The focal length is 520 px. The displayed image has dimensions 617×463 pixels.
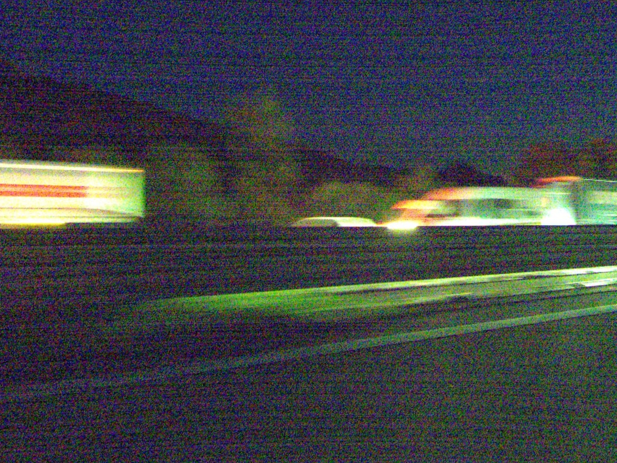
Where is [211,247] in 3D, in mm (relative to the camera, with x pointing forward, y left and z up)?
(6367, 1136, -181)

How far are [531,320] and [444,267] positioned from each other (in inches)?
66.5

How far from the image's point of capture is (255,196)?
33.4m

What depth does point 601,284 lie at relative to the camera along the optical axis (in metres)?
9.36

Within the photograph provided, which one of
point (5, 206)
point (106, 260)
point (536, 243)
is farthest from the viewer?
point (5, 206)

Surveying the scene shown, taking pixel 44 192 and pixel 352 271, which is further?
pixel 44 192

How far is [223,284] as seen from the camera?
21.1ft

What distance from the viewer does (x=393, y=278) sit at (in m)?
7.45

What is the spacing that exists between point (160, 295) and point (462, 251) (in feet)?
14.8

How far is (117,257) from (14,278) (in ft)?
3.08

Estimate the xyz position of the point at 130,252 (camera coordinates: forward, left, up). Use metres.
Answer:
(6.03, 1.95, -0.22)

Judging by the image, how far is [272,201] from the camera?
3338cm

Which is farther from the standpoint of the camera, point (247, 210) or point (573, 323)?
point (247, 210)

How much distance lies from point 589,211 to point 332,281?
30931mm

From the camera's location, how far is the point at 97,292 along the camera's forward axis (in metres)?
5.89

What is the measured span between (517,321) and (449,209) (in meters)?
14.7

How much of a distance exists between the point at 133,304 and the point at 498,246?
18.4 feet

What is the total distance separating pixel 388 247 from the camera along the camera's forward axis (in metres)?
7.52

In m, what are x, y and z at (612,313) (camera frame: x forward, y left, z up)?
(6.91, -4.32, -1.12)

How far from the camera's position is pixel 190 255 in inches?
251

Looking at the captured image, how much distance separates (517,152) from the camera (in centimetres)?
4625

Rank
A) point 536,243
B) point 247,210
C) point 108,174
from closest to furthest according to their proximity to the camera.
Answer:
1. point 536,243
2. point 108,174
3. point 247,210
